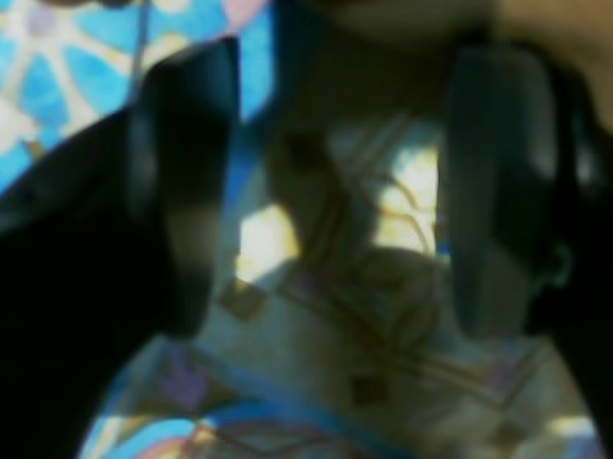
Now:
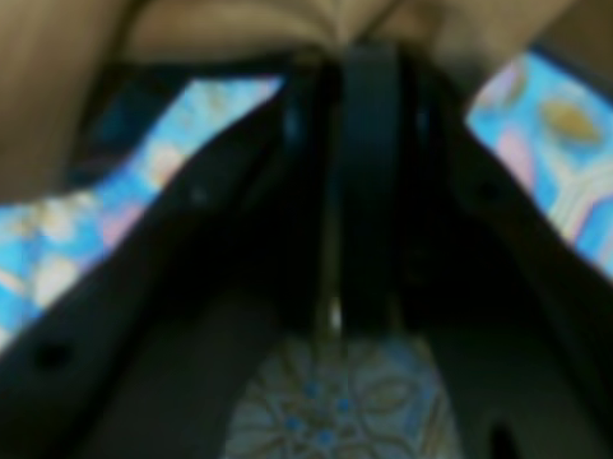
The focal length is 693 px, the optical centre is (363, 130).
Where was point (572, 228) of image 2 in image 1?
out of view
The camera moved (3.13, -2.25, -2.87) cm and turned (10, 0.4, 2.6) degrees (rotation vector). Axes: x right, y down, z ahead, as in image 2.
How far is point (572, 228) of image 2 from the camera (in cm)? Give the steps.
Same point in image 1: out of view, so can't triangulate
Depth by eye ~ 15.3 cm
